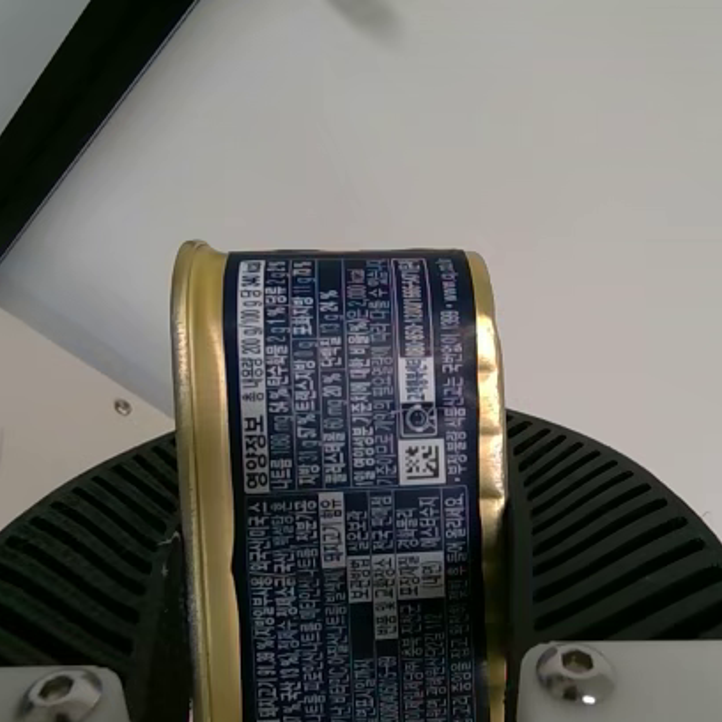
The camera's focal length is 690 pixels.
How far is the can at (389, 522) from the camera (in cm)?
10.0
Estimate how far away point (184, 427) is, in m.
0.099
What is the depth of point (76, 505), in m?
0.100
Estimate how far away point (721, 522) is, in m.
0.697
